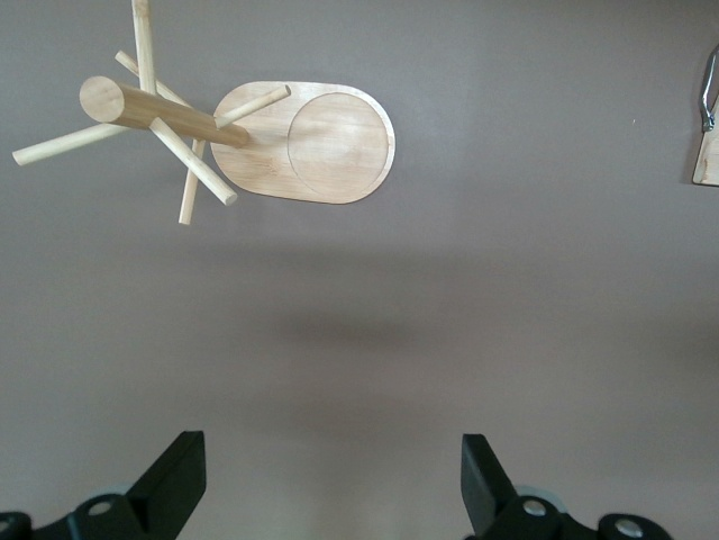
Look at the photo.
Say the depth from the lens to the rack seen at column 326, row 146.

Approximately 20.1 inches.

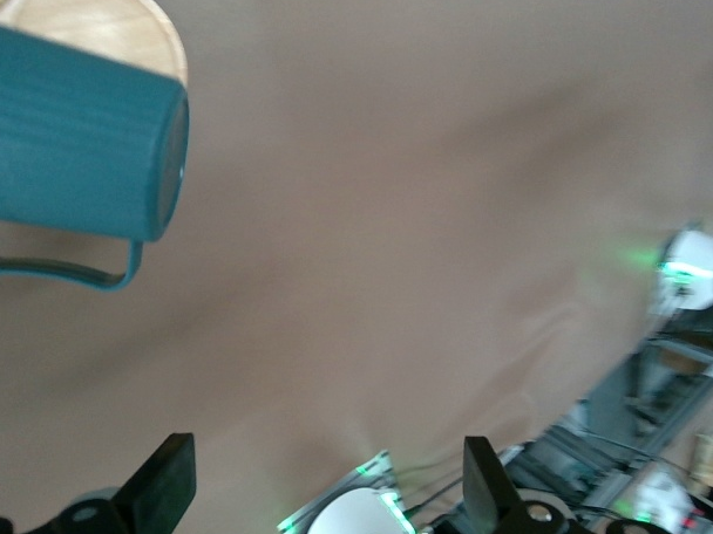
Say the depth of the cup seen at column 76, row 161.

Approximately 7.8 inches.

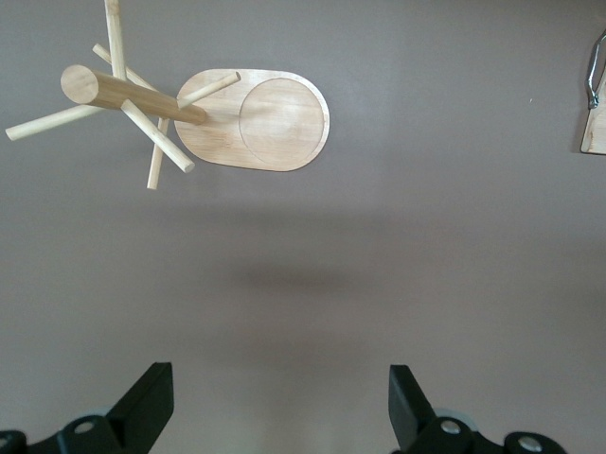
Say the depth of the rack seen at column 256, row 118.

Approximately 20.1 inches.

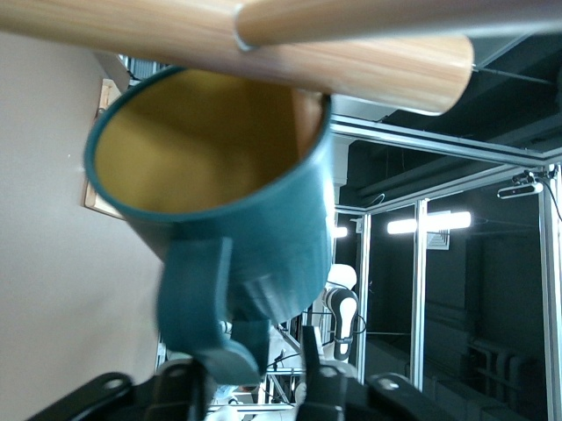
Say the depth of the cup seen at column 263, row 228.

Approximately 3.3 inches.

